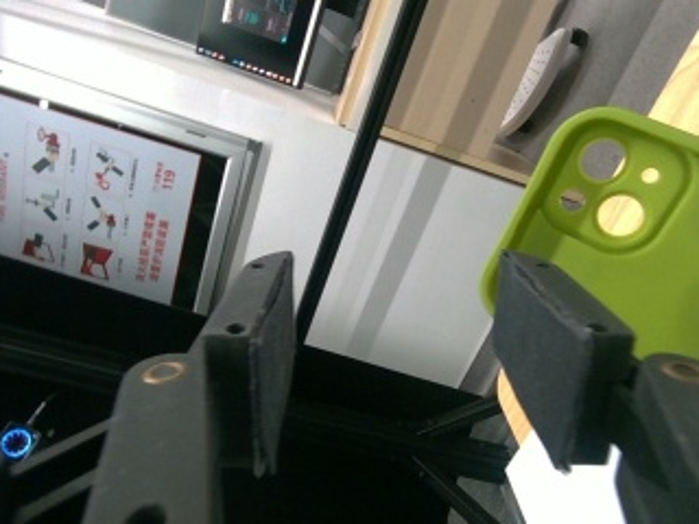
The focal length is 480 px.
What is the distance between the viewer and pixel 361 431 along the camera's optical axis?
121.0cm

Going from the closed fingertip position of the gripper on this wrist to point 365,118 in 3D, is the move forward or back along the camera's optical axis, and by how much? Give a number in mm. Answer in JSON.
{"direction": "forward", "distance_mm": 826}

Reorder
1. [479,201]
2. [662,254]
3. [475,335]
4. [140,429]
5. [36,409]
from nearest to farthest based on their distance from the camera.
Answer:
[140,429] → [662,254] → [36,409] → [479,201] → [475,335]

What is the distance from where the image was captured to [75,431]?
3.500 ft

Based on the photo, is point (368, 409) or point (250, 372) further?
point (368, 409)

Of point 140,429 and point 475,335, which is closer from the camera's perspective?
point 140,429

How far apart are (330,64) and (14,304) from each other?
1363mm

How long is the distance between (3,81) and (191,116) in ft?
1.470

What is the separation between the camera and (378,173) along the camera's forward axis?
1.290 m

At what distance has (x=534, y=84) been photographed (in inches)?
64.08

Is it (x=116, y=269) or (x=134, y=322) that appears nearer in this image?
(x=134, y=322)

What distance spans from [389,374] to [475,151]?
2.133ft

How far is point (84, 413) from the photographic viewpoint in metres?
1.101

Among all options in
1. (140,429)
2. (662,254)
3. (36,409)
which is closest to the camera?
(140,429)

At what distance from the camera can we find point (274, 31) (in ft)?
4.955

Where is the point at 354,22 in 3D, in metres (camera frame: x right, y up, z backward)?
(0.018, 0.814, -1.605)

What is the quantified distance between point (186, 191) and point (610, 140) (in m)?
1.240

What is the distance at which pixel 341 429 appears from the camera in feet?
3.943

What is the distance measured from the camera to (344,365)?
4.080 feet

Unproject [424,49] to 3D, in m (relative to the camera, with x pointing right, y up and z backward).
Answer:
(0.189, 0.534, -1.184)

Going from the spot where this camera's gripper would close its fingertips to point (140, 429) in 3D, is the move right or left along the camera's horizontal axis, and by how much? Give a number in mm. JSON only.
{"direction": "left", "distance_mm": 35}

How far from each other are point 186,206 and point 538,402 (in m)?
1.300

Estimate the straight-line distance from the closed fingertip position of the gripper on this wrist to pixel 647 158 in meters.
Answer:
0.093

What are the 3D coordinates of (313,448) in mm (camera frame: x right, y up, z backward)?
(-95, -489, -1239)

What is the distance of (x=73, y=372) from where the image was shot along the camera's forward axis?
111.6cm

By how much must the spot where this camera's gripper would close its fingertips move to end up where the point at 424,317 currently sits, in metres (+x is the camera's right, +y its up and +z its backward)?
(0.226, -0.167, -1.373)

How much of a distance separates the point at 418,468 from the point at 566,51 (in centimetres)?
142.4
